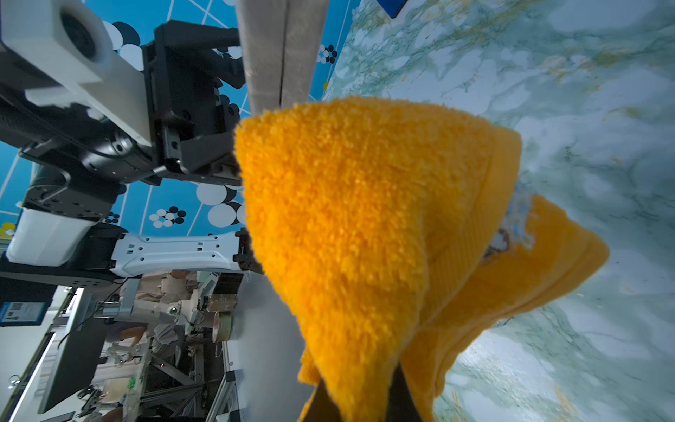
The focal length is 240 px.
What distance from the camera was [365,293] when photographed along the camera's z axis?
2.13 inches

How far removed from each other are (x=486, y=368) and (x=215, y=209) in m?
0.706

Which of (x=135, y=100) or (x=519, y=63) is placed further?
(x=519, y=63)

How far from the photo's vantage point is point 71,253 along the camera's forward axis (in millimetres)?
355

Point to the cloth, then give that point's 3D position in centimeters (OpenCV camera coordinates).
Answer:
[365,219], at (0.3, 0.3, 5.4)

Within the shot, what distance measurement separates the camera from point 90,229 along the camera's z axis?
368 millimetres

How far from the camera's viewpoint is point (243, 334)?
710 millimetres

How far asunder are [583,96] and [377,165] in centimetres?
30.1

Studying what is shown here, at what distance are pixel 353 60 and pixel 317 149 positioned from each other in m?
0.621

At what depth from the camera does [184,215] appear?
651 millimetres

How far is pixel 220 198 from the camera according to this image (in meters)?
0.674

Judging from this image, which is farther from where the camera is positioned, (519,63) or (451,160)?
(519,63)

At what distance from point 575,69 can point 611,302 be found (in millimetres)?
213

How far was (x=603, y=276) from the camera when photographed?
19.9cm

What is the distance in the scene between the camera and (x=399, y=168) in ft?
0.185

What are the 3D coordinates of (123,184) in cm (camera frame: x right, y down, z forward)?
(-23.8, -2.2, 24.7)

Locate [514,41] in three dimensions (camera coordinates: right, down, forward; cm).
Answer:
(20.4, -19.3, 29.4)

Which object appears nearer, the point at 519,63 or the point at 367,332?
the point at 367,332
